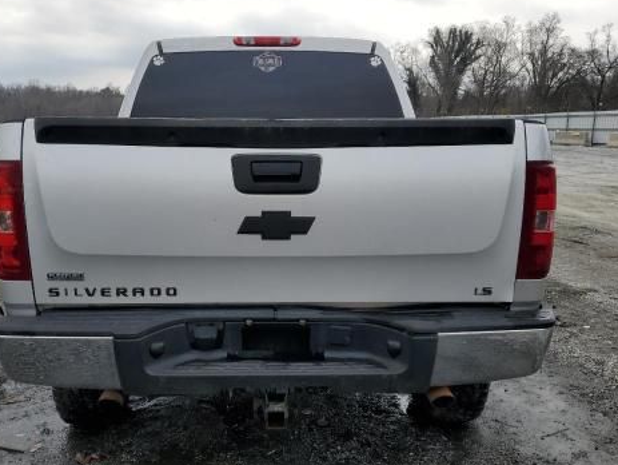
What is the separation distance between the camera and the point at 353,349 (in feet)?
7.40

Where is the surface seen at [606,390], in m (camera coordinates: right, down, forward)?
(1.86, 0.99, 3.59)

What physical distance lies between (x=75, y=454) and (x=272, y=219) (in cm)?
167

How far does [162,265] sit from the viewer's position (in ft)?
7.20

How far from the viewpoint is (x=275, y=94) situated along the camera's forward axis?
402cm

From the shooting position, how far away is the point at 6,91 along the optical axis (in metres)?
41.7

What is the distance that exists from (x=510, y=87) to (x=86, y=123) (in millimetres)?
85590

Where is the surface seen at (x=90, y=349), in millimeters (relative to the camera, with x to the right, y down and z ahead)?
(-843, 449, 2100)

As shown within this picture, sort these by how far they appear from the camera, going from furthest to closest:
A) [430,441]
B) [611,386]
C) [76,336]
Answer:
[611,386] > [430,441] > [76,336]

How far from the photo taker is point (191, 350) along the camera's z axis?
87.3 inches

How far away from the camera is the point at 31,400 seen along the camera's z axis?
10.9 ft

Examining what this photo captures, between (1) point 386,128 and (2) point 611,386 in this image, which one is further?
(2) point 611,386

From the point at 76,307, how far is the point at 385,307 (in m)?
1.25

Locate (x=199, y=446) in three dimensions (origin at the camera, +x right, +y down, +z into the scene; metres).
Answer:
(-0.56, 1.10, 2.82)

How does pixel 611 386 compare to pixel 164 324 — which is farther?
pixel 611 386

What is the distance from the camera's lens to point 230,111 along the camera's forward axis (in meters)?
3.93

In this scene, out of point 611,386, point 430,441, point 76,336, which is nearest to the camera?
point 76,336

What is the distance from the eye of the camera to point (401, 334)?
7.26 feet

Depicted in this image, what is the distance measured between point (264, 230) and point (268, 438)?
52.3 inches

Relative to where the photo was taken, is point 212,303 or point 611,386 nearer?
point 212,303

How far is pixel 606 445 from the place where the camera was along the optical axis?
299 centimetres

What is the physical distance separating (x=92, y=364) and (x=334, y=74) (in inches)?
109

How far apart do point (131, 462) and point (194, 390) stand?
84cm
